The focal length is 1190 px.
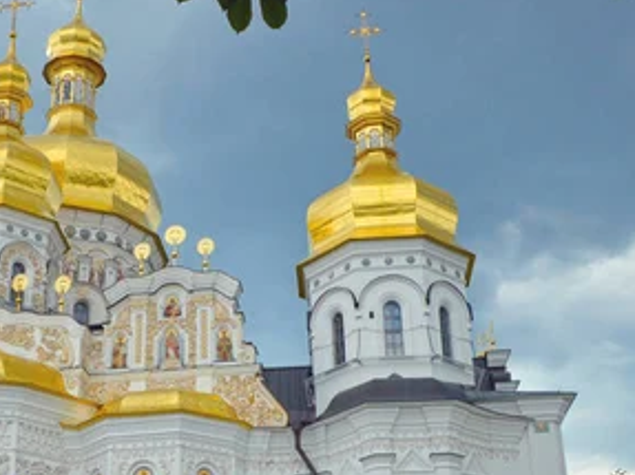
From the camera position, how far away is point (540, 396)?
29.2 m

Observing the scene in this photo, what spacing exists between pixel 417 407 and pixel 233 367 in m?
4.86

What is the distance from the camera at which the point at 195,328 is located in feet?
98.3

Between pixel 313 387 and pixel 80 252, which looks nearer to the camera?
pixel 313 387

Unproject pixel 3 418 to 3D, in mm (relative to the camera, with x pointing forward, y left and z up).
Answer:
(26554, 7154, -4141)

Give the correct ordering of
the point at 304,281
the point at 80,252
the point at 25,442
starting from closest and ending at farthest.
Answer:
the point at 25,442
the point at 304,281
the point at 80,252

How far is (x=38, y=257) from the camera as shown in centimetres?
3283

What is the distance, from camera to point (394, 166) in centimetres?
3360

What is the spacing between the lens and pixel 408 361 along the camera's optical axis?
2966 cm

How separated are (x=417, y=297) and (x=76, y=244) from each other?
1368 cm

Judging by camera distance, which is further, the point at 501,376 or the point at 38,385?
the point at 501,376

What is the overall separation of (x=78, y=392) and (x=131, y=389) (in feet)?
4.33

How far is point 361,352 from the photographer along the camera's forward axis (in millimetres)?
29848

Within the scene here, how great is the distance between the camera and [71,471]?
89.4 ft

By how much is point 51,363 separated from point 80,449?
2946 mm

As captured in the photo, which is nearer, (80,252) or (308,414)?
(308,414)

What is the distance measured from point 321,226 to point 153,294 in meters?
5.04

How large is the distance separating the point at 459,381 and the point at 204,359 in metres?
6.34

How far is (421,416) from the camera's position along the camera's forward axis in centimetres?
2737

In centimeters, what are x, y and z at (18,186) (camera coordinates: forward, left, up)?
(3353, 854, 147)

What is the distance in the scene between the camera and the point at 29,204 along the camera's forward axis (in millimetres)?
33430

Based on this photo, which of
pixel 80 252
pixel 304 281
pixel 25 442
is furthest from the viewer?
pixel 80 252

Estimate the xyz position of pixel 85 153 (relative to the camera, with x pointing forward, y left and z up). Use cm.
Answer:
(4073, 802, 291)
